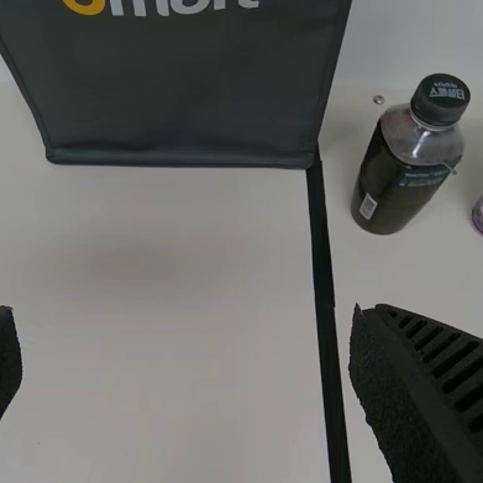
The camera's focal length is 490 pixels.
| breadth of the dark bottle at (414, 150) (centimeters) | 7 |
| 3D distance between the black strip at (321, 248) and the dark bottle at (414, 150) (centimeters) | 14 |
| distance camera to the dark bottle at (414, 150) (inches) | 16 |
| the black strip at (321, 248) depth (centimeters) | 50 |
